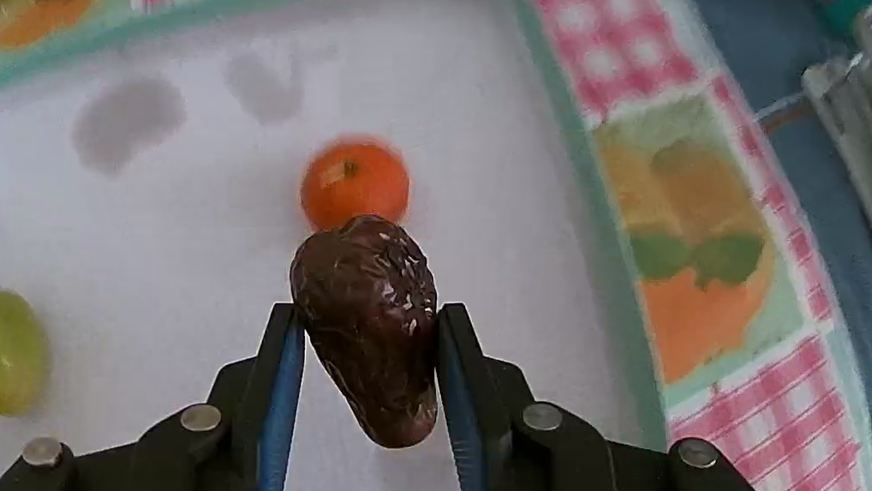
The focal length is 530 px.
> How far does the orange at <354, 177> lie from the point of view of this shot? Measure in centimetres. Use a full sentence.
From where the picture was taken, the orange at <354, 177> is about 16.4 centimetres away.
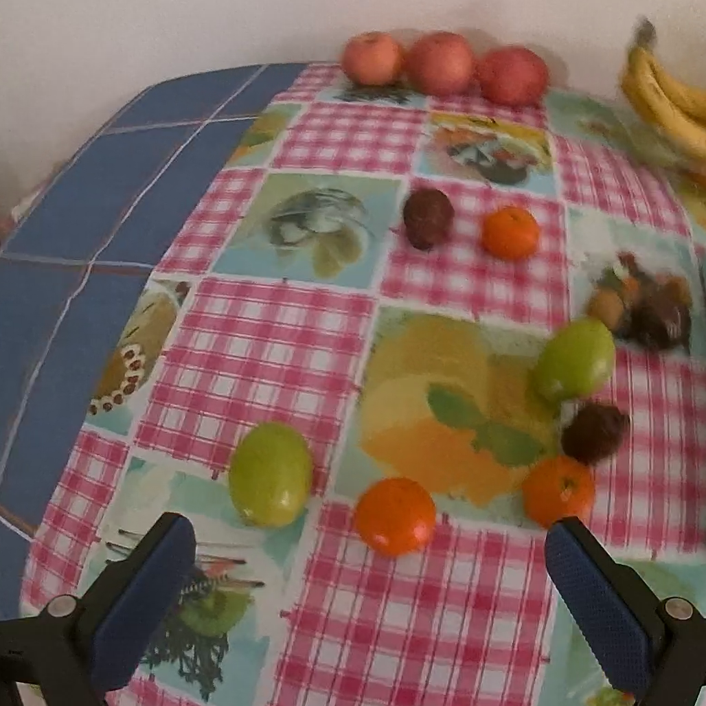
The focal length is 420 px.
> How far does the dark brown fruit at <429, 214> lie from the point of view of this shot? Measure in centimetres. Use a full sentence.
From where the picture was taken, the dark brown fruit at <429, 214> is about 24.9 centimetres away.
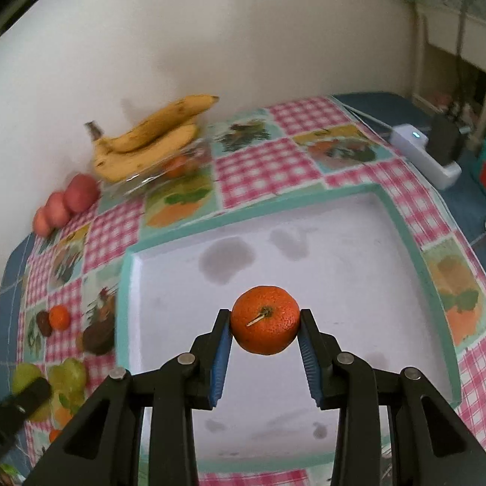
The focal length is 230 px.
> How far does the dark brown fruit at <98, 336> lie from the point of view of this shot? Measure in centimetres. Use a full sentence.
From where the picture was taken, the dark brown fruit at <98, 336> is about 19.4 centimetres away.
